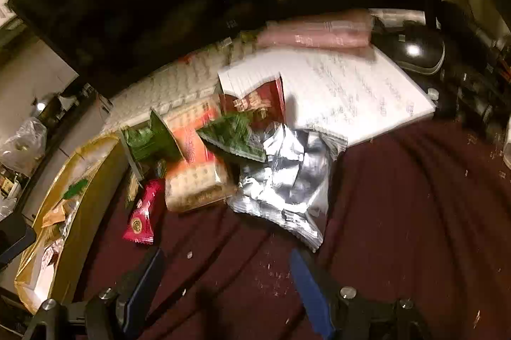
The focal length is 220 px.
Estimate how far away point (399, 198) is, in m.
0.106
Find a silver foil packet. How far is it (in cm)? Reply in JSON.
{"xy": [285, 189], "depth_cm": 12.6}
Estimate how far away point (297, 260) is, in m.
0.101
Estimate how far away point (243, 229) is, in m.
0.150
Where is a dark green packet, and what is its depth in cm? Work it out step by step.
Pixel: (230, 137)
Edge pixels: (219, 118), (242, 163)
Apparent size = √((242 - 219)² + (163 - 118)²) = 51 px
Physical size ≈ 3.4 cm
Depth = focal length · physical size / apparent size = 220 · 3.4 / 51 = 14.7 cm
